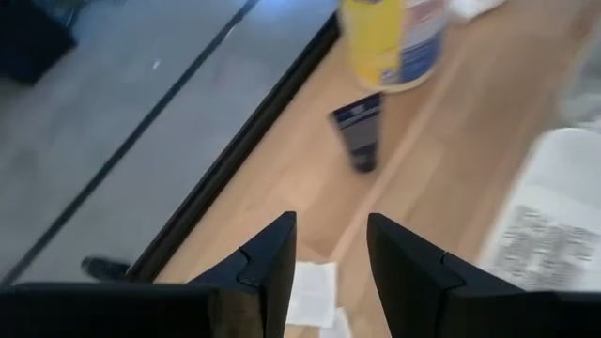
In camera coordinates, the flat white sachet at pixel (312, 291) has a depth of twenty-eight centimetres.
In camera coordinates, the small black tube at pixel (358, 138) has a depth of twenty-seven centimetres.
The tool-frame vertical offset from the gripper line to the flat white sachet at pixel (312, 291) comes out to fourteen centimetres down.
From the hand's current position, the small black tube at pixel (358, 138) is to the right.
